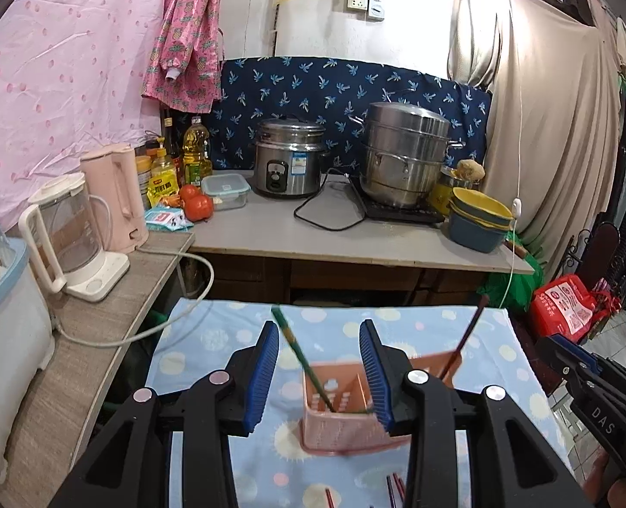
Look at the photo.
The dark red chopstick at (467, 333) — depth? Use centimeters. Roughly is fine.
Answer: 27 cm.
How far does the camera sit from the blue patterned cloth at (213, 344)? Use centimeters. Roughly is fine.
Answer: 43 cm.
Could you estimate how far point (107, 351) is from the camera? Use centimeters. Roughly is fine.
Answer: 30 cm.
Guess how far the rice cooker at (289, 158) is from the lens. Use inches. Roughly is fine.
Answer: 32 in.
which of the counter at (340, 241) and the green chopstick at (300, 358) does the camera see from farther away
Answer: The counter.
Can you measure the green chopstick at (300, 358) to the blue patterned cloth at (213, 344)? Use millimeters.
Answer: 256 mm.
